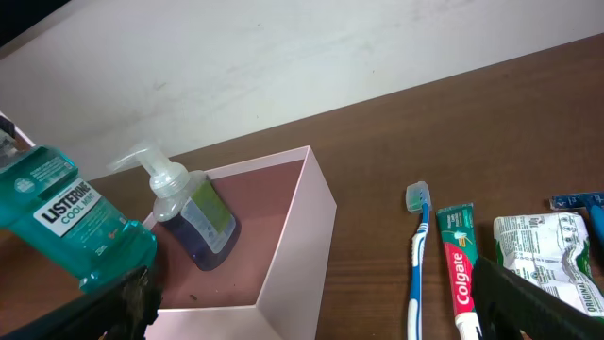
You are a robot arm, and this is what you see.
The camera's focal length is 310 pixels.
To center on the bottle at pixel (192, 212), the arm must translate left.
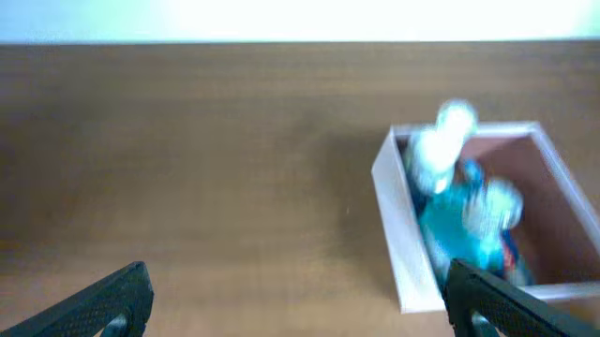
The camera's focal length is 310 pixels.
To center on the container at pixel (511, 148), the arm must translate right.
